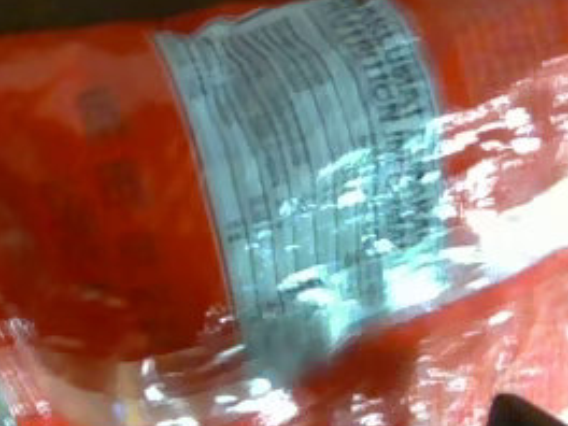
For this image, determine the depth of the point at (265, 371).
8.4 cm.
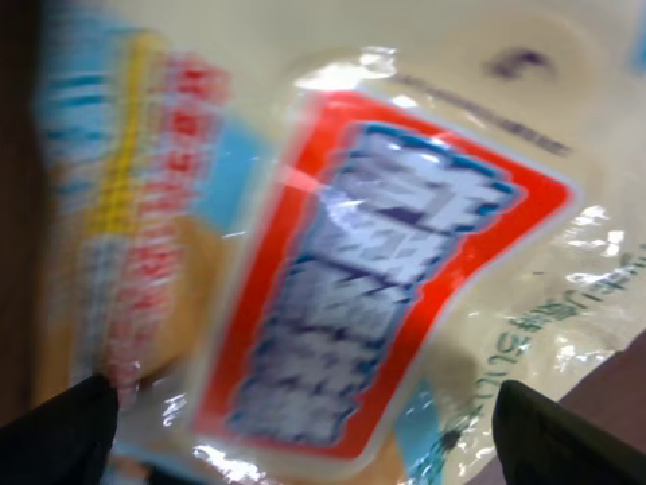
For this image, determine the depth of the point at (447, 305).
9.3 cm.
